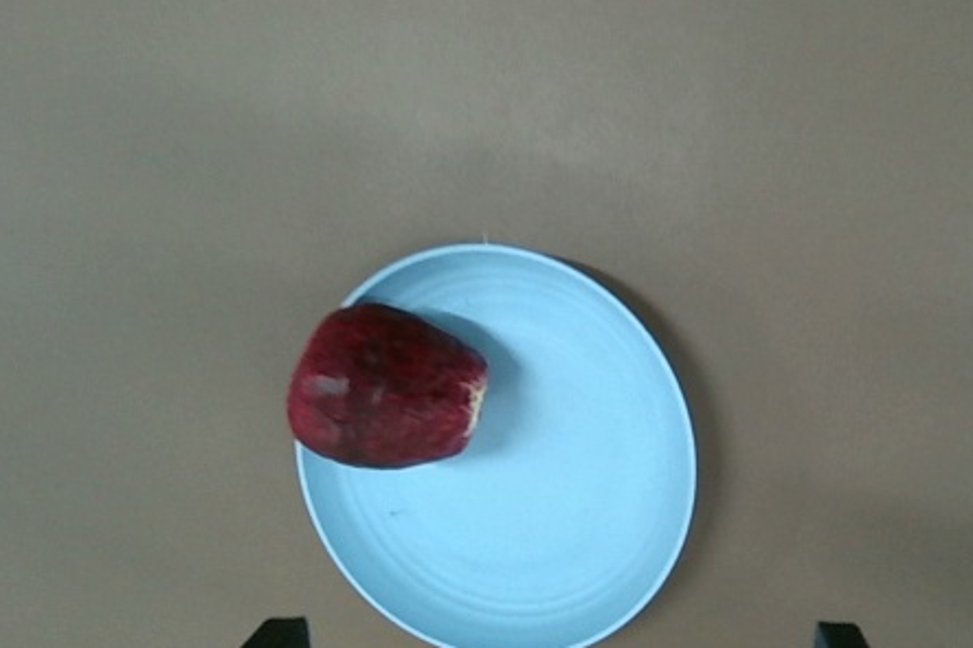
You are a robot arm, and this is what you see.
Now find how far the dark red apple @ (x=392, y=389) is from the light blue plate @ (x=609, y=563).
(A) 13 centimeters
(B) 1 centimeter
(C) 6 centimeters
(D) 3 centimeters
A
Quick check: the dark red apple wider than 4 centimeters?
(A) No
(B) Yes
B
